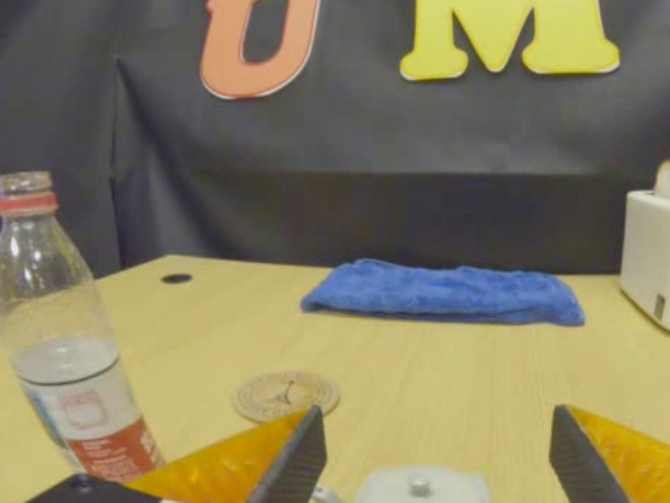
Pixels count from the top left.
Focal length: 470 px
> At what distance from the camera does pixel (60, 223) appear?
About 89.9 centimetres from the camera.
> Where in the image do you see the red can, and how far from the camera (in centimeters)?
There isn't a red can in this view.
> For this image, determine the depth of the blue cloth near (442, 292).
I'd estimate 59.4 centimetres.
> Where in the image do you see a coaster, and how far from the camera (in centimeters)?
(286, 393), 39.0 centimetres
